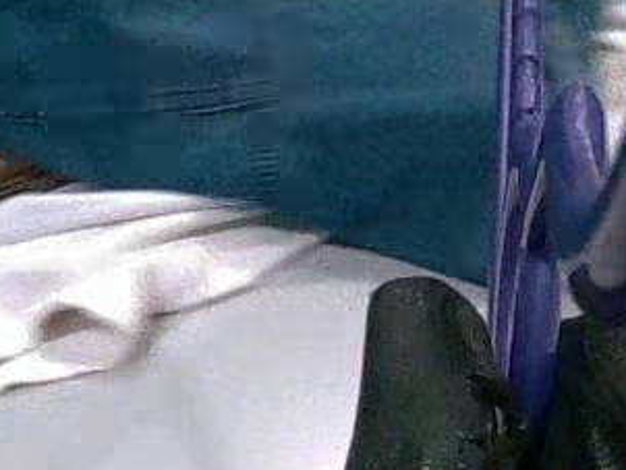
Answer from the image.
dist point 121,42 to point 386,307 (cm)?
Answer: 32.8
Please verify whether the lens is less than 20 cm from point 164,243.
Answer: No
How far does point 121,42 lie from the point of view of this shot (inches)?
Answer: 15.4
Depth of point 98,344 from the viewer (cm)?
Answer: 33.4
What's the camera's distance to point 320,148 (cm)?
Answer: 35.3
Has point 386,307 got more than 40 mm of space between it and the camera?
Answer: Yes
